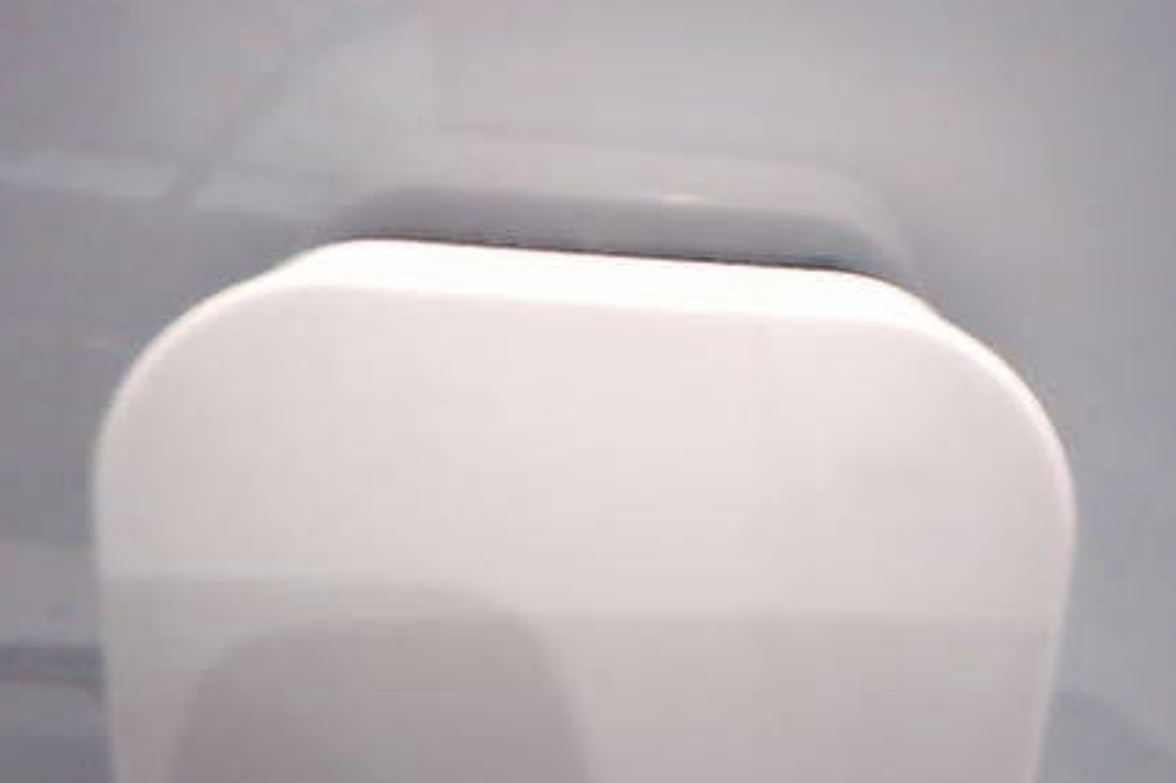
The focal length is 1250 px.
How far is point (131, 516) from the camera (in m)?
0.07
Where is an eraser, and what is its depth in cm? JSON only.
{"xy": [588, 684], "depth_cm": 7.9}
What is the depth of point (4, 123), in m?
0.10
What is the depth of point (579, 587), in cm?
7.7
